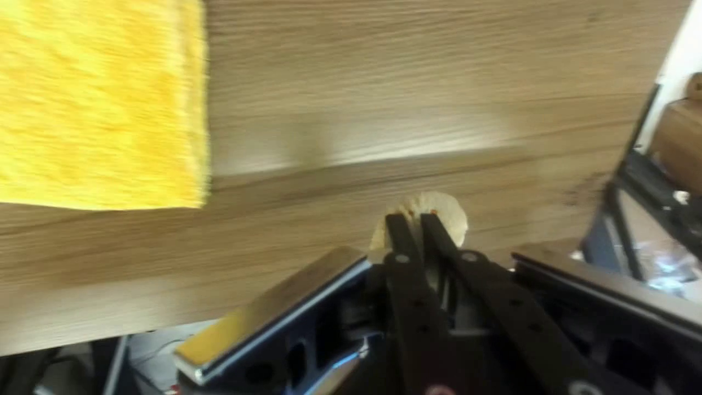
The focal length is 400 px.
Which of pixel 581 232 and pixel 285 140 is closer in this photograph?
pixel 285 140

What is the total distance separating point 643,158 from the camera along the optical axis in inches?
47.22

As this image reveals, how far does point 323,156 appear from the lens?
28.1 cm

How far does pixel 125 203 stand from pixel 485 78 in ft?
0.806

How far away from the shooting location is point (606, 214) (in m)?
0.369

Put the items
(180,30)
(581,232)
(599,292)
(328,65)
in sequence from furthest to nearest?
1. (581,232)
2. (328,65)
3. (180,30)
4. (599,292)

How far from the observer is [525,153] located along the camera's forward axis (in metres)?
0.308

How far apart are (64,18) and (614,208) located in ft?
1.383

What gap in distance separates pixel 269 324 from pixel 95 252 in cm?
28.0

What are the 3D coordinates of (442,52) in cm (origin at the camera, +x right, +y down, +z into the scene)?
(5.6, -8.8, 24.4)

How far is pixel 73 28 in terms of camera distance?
18.9 centimetres

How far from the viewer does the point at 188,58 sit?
20.6 centimetres

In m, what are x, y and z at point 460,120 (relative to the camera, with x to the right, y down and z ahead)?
(0.077, -0.053, 0.279)

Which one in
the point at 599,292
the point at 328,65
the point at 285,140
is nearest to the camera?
the point at 599,292

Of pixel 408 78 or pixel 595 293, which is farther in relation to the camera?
pixel 408 78

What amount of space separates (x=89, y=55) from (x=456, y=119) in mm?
217

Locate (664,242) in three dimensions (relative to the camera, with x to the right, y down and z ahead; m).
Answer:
(0.859, 0.123, 1.100)

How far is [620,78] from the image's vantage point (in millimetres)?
276

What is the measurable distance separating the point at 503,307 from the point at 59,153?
25.4 cm

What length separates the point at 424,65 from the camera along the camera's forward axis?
24.7 centimetres

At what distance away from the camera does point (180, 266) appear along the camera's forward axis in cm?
33.6

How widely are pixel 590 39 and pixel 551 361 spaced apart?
247 mm
